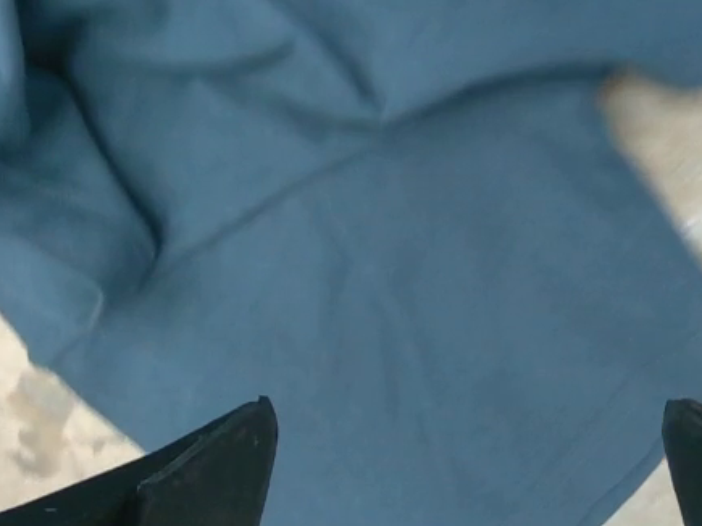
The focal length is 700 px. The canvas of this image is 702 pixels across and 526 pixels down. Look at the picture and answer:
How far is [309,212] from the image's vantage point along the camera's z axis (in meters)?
0.240

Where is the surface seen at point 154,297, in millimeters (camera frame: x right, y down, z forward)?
(-69, 12, 268)

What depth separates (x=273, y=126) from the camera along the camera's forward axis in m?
0.230

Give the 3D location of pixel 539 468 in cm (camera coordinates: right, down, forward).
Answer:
(6.6, 7.3, 24.1)

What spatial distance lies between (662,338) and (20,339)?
9.21 inches

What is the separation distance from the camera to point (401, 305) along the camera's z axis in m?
0.240

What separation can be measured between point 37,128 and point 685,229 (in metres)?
0.208

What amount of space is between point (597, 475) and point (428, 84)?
0.146 meters

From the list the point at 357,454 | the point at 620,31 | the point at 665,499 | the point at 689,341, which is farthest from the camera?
the point at 357,454

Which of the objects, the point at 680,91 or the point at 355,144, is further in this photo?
the point at 355,144

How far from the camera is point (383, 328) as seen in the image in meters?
0.245

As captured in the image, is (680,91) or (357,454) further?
(357,454)

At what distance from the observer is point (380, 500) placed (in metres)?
0.265

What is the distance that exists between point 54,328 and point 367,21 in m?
0.164

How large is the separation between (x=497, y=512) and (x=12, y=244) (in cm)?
18.3

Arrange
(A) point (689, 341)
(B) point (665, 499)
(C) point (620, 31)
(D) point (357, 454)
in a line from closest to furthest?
1. (C) point (620, 31)
2. (A) point (689, 341)
3. (B) point (665, 499)
4. (D) point (357, 454)

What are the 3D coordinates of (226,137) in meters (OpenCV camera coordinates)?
(-0.039, -0.041, 0.237)

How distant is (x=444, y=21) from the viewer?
0.203 m

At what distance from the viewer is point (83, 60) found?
0.245 metres

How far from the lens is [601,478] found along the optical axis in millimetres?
235

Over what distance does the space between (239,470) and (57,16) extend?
16.3cm

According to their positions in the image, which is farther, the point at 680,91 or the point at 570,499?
the point at 570,499

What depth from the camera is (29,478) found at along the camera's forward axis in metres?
0.315
